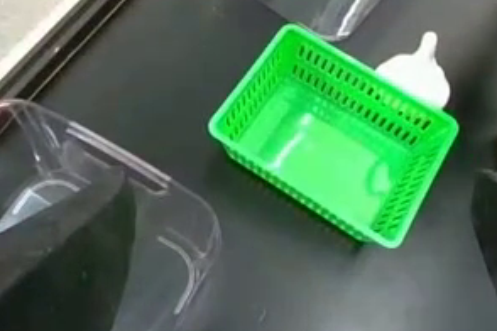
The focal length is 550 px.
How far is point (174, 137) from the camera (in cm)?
44.0
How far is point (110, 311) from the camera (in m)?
0.093
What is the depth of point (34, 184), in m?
0.411
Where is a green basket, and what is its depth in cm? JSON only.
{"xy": [337, 132], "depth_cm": 44.9}
